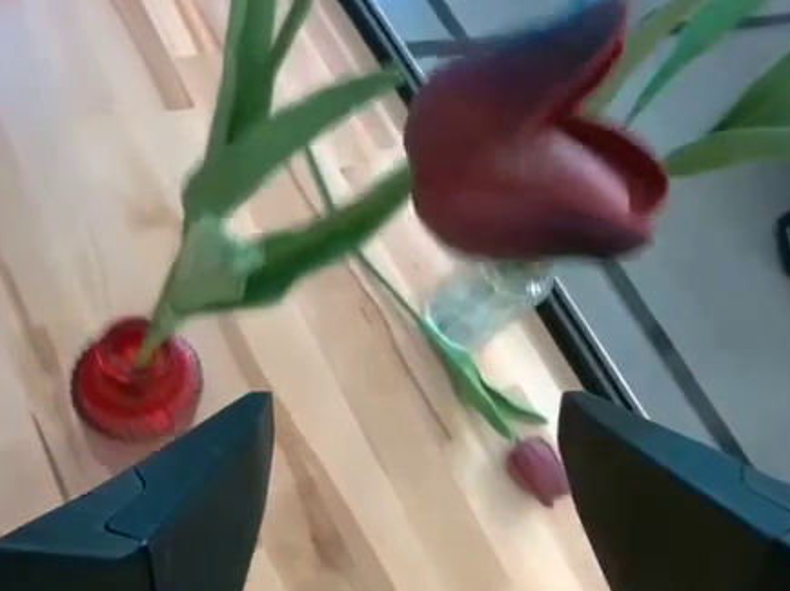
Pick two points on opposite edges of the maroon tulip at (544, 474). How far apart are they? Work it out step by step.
True size ≈ 4.5 cm
Edge pixels: (515, 445), (565, 495)
Size in the image = √((565 - 515)² + (495 - 445)²) = 71 px
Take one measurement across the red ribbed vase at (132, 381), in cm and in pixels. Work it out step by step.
True size ≈ 5.7 cm
Edge pixels: (82, 353), (193, 414)
Size in the image = √((193 - 82)² + (414 - 353)²) = 127 px
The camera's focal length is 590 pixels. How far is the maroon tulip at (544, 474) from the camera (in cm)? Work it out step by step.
Distance from the camera = focal length × true size / size in the image = 590 × 4.5 / 71 = 37.4 cm
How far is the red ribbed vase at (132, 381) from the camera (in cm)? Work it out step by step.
Distance from the camera = focal length × true size / size in the image = 590 × 5.7 / 127 = 26.5 cm
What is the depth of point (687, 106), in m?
2.294
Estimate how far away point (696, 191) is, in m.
2.105
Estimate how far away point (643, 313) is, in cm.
175.4
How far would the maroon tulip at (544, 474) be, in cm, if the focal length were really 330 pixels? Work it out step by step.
Distance from the camera = focal length × true size / size in the image = 330 × 4.5 / 71 = 20.9 cm
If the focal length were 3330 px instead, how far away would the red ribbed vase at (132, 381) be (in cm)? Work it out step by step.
Distance from the camera = focal length × true size / size in the image = 3330 × 5.7 / 127 = 149.5 cm
